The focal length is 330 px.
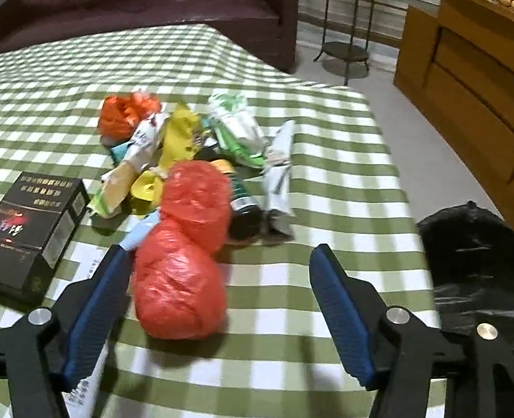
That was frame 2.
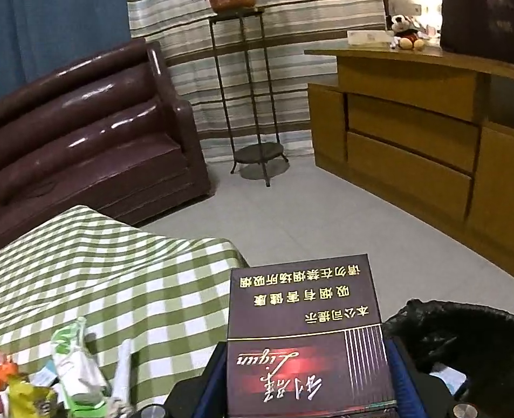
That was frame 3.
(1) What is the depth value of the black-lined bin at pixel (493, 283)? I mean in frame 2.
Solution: Approximately 0.332 m.
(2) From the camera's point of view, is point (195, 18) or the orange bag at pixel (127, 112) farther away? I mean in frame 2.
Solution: Point (195, 18), I'd say.
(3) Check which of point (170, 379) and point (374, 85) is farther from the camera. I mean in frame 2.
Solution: The farther one is point (374, 85).
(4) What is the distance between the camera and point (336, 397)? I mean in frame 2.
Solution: The camera is 0.133 m from point (336, 397).
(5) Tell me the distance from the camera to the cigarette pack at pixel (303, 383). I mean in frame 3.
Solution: The cigarette pack at pixel (303, 383) sits about 0.091 m away.
